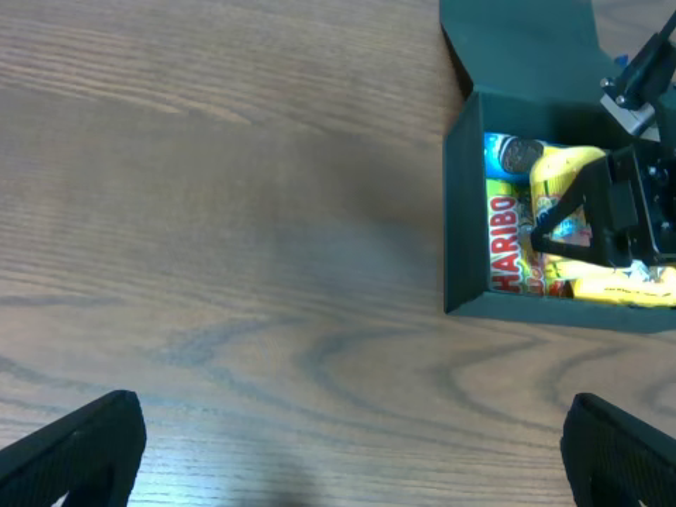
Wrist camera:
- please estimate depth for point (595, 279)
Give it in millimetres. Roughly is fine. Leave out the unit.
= 357
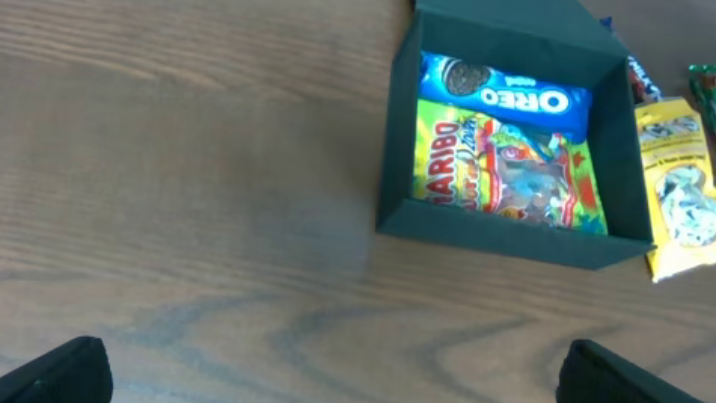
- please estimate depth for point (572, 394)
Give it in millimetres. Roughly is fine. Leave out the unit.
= 94
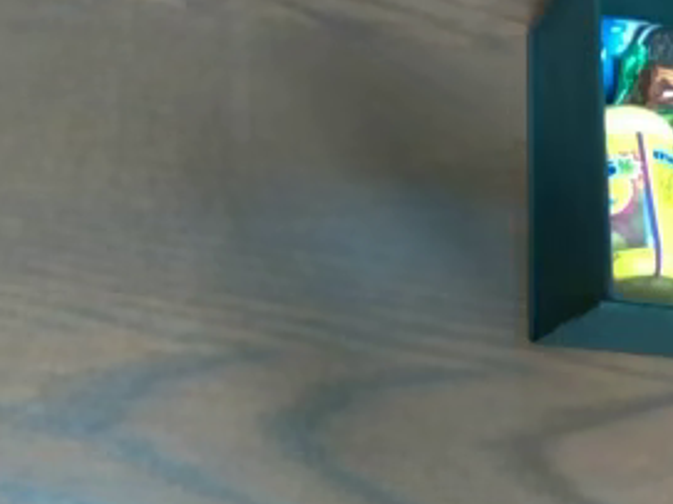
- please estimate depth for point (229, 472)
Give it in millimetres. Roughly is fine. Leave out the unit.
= 359
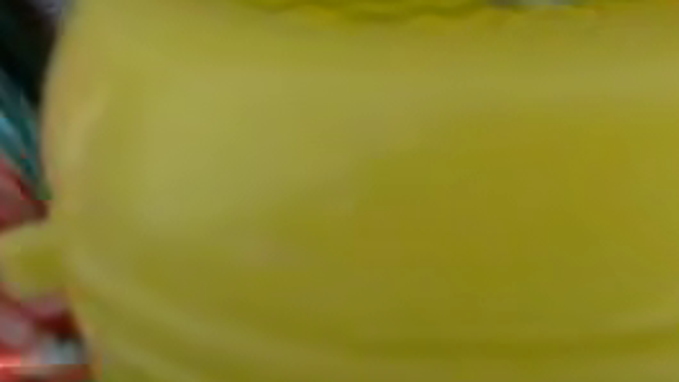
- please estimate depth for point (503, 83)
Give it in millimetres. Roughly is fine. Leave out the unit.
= 48
